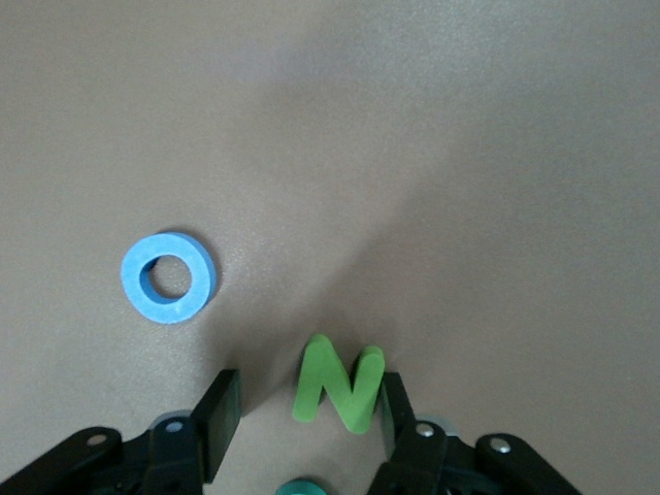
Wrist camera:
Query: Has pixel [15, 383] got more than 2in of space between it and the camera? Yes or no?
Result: yes
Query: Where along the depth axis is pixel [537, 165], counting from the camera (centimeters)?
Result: ~14.1cm
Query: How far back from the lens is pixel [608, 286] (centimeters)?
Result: ~14.6cm
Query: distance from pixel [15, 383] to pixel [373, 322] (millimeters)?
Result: ~142mm
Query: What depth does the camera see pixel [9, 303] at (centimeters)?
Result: ~15.1cm
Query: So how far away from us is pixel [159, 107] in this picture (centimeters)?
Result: ~14.0cm
